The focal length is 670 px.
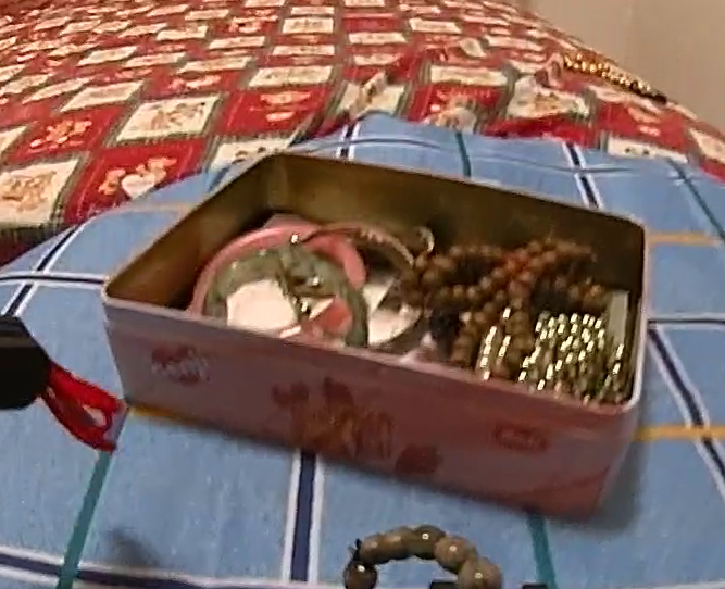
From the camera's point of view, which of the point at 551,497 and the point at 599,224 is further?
the point at 599,224

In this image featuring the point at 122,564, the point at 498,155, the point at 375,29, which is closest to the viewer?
the point at 122,564

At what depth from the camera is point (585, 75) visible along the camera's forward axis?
629mm

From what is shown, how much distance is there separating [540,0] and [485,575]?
6.342 ft

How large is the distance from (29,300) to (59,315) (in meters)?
0.020

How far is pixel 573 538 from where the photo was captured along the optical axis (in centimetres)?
17.4

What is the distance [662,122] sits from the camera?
52.5cm

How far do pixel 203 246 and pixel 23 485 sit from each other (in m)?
0.120

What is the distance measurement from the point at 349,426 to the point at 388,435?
1.2cm

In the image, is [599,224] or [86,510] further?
[599,224]

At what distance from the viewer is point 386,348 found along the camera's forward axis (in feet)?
0.780

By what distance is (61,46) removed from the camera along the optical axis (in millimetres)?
860

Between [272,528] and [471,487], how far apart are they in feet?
0.195

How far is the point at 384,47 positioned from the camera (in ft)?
2.335

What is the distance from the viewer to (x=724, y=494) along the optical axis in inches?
7.19

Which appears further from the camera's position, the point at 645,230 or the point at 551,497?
the point at 645,230

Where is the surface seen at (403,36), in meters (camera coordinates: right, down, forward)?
(0.039, -0.318, 0.776)

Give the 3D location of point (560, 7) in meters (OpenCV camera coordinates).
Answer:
(0.522, -0.855, 1.750)

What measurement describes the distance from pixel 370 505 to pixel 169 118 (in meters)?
0.376

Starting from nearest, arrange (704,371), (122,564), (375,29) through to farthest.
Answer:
(122,564) → (704,371) → (375,29)

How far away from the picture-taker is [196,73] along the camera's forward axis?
22.79 inches

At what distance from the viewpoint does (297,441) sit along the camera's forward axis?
20.4cm

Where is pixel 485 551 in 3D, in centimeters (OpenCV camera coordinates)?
(3.3, 7.0, 17.1)
